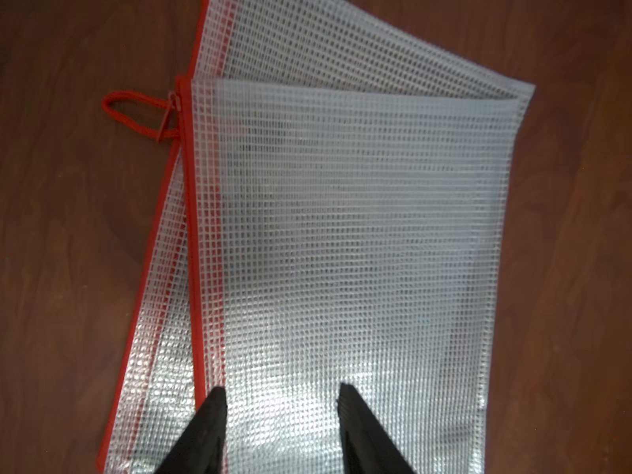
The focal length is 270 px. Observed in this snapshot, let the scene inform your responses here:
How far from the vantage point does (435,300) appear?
163 mm

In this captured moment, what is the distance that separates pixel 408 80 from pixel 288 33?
2.60 inches

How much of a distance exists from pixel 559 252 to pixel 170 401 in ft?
0.81

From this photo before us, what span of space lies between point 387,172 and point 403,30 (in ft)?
0.22

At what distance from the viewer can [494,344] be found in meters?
0.18

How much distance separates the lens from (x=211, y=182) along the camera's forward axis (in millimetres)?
124

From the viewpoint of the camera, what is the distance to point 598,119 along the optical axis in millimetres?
182

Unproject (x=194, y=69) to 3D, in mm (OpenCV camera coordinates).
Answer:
(-57, -73, 118)

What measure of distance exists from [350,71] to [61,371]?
0.20m

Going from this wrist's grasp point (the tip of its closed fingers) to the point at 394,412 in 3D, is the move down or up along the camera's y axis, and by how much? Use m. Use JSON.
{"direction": "down", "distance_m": 0.048}

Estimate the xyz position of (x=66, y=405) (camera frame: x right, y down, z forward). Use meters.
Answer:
(-0.125, 0.079, 0.118)

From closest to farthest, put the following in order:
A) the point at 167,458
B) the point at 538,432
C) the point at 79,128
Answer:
the point at 167,458 < the point at 79,128 < the point at 538,432

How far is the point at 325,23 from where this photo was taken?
0.13 m

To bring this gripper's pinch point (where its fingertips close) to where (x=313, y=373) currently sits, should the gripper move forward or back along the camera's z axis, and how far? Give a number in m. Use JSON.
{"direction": "forward", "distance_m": 0.055}

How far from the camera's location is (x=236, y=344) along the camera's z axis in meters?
0.13

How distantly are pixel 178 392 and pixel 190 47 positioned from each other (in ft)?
0.53

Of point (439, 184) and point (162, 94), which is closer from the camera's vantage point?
point (162, 94)

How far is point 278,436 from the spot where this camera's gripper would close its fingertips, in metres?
0.08

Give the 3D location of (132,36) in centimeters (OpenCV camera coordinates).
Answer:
(-8.3, -8.5, 11.2)

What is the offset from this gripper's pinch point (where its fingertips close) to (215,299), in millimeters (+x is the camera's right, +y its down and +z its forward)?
(-41, -22, 36)

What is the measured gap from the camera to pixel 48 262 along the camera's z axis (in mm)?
111

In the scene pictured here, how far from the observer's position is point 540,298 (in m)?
0.19

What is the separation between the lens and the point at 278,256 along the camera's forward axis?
0.14 m

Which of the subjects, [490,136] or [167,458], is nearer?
[167,458]

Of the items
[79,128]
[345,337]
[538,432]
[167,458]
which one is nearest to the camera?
[167,458]
